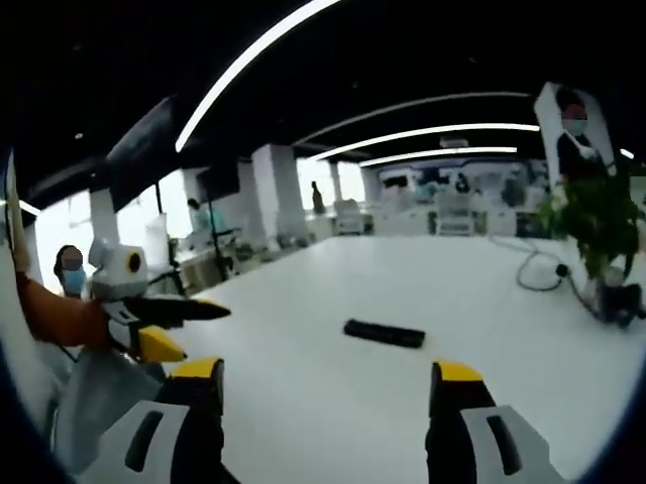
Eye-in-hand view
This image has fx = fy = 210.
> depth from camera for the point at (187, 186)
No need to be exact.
318 centimeters
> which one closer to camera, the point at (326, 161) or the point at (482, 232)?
the point at (482, 232)
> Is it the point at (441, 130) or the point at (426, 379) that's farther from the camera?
the point at (441, 130)
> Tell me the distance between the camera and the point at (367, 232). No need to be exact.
306 centimeters
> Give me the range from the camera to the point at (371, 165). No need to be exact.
492 centimeters
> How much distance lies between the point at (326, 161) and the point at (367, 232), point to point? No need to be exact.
289 centimeters
